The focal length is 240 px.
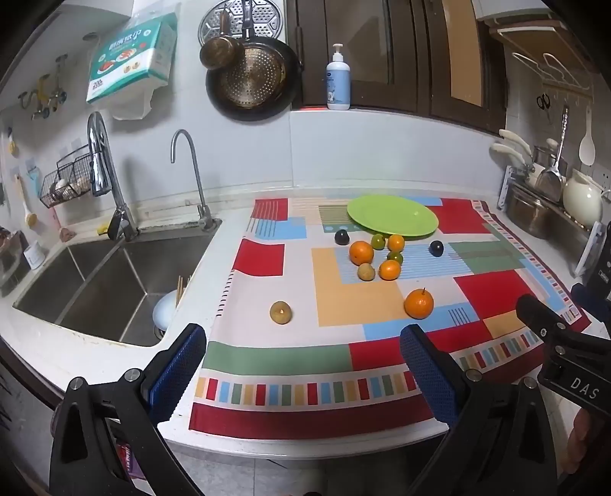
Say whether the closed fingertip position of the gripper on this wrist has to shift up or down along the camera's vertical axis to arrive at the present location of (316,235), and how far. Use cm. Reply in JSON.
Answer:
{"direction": "up", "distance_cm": 8.3}

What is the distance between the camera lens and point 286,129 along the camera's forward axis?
51.4 cm

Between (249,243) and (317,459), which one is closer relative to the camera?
(317,459)

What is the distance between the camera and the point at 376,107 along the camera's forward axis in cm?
53.1

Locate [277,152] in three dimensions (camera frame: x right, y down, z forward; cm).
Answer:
(-6.4, -26.8, 54.8)

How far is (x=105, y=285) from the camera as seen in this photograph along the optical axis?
463 mm

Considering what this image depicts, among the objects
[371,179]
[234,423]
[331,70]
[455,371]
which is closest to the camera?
[455,371]

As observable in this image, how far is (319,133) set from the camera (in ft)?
1.708

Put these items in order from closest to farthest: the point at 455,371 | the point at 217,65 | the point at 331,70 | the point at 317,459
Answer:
1. the point at 455,371
2. the point at 317,459
3. the point at 217,65
4. the point at 331,70

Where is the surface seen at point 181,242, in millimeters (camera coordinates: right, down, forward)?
(-308, -43, 541)

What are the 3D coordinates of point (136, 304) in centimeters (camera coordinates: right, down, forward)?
(-51.1, 13.9, 57.9)

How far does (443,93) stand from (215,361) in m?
0.844

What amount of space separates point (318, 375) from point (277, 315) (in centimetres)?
9.0

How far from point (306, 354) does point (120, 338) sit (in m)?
0.574

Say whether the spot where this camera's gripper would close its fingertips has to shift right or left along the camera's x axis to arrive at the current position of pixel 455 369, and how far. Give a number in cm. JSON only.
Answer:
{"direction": "right", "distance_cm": 5.6}

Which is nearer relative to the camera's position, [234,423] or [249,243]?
[234,423]

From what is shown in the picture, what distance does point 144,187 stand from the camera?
1.880 feet

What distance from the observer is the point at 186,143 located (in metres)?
0.514

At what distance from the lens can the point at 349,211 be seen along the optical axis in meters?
0.515

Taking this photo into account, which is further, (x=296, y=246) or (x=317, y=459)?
(x=296, y=246)

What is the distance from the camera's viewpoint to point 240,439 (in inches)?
6.66

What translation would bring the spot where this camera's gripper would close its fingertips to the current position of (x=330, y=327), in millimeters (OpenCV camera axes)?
(34, 51, 153)

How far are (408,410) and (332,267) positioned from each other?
251 millimetres

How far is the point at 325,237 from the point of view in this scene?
0.463 m

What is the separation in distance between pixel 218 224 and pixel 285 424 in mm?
481

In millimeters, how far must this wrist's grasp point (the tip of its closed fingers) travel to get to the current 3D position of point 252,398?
144

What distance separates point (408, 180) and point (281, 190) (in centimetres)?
35.7
